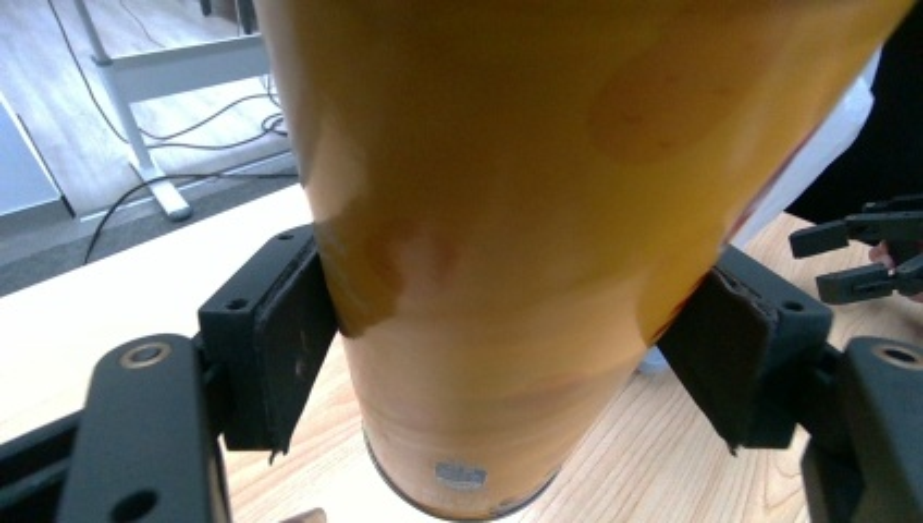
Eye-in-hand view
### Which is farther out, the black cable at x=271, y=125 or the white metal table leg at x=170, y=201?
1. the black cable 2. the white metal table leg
1

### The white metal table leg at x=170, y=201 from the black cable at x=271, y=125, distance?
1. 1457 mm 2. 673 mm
2

